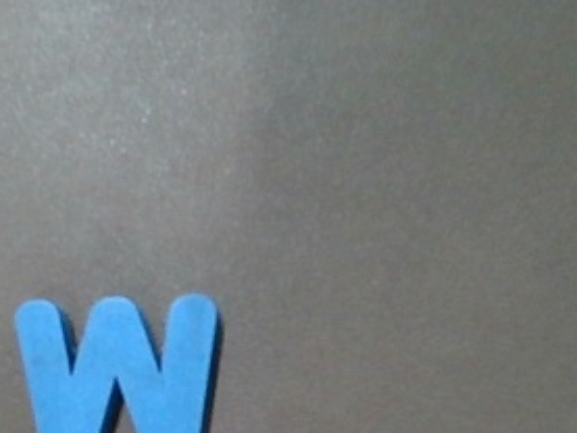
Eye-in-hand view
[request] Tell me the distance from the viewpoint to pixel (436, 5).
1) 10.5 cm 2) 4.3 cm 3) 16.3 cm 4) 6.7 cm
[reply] 3
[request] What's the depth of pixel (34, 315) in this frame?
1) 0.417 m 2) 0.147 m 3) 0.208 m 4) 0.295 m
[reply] 2
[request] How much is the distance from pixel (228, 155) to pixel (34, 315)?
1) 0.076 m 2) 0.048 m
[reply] 2
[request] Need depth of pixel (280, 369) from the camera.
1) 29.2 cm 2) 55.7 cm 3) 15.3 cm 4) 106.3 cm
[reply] 3
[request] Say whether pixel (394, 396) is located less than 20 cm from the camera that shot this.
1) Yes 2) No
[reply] 1
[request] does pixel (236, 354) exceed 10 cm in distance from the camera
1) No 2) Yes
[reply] 2
